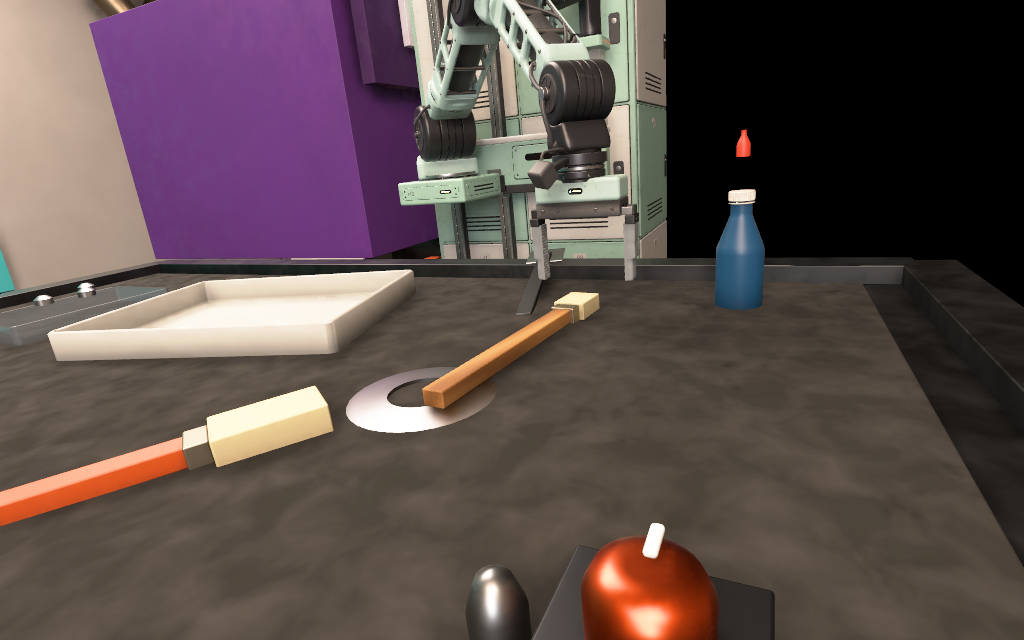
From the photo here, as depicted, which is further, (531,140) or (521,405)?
(531,140)

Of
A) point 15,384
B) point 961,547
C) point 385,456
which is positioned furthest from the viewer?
point 15,384

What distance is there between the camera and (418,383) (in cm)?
56.8

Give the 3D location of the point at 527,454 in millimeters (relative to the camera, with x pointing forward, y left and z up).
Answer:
(414, -12, -104)

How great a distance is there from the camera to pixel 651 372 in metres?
0.542

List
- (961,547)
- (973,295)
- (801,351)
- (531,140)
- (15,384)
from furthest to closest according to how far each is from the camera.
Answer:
(531,140) > (15,384) > (973,295) > (801,351) > (961,547)

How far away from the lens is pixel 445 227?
1462 mm

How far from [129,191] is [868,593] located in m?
2.910

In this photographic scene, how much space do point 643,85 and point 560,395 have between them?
0.959 meters

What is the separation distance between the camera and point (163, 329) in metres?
0.721

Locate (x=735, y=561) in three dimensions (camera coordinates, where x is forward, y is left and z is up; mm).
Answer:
(290, -121, -131)

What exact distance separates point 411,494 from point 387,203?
49.12 inches

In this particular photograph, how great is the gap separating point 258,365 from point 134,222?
2267mm

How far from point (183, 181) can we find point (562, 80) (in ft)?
5.067

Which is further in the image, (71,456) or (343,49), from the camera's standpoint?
(343,49)

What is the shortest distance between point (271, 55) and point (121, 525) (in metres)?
1.373

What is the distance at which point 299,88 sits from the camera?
4.581 feet

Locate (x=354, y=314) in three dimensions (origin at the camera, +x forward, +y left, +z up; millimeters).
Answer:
(741, 217, 8)

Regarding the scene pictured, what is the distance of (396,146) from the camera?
1.531 m

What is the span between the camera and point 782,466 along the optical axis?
369 mm

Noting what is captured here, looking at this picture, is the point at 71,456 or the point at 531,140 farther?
the point at 531,140

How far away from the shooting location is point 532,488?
37.1 centimetres

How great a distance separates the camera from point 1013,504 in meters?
0.325
